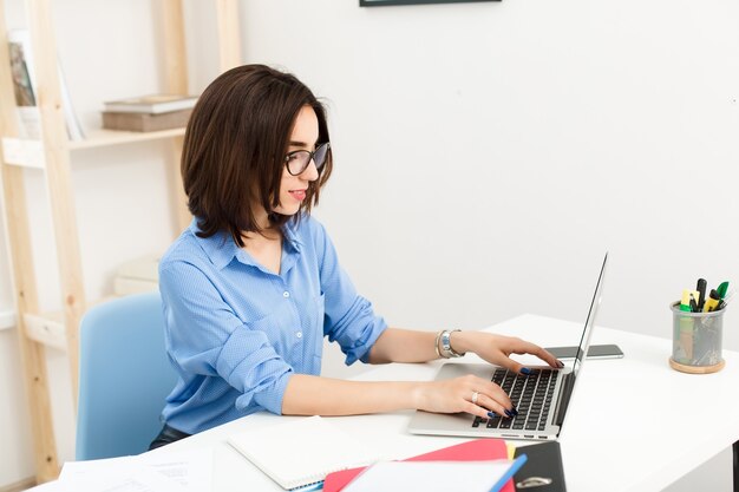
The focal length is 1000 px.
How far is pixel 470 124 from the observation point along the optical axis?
2691mm

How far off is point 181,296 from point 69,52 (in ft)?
5.26

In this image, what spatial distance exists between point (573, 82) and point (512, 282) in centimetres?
56

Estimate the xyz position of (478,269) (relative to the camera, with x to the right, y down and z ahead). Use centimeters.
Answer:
(30, 7, 274)

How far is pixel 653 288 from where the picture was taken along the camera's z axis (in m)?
2.39

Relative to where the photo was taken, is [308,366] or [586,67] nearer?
[308,366]

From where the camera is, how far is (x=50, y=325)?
9.42 ft

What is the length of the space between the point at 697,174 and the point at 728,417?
844mm

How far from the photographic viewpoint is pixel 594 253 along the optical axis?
2.48m

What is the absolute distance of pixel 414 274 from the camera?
114 inches

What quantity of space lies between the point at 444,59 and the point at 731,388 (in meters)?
1.33

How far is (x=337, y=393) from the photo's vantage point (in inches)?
64.7

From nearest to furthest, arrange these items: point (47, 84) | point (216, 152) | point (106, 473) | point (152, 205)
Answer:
point (106, 473) < point (216, 152) < point (47, 84) < point (152, 205)

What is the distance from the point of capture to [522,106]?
2568 millimetres

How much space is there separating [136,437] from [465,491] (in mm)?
995

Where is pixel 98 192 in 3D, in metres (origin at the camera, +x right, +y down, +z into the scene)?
(-0.86, -0.17, 3.17)

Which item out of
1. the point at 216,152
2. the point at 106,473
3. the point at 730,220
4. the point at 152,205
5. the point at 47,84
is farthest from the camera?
the point at 152,205

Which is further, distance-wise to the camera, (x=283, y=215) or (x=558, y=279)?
(x=558, y=279)

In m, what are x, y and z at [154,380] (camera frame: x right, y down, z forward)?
(-0.44, 0.27, 2.02)

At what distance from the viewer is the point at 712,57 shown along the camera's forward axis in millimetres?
2205

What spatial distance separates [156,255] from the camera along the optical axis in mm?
3273

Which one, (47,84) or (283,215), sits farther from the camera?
(47,84)

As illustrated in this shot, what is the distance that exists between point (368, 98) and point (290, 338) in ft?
4.03
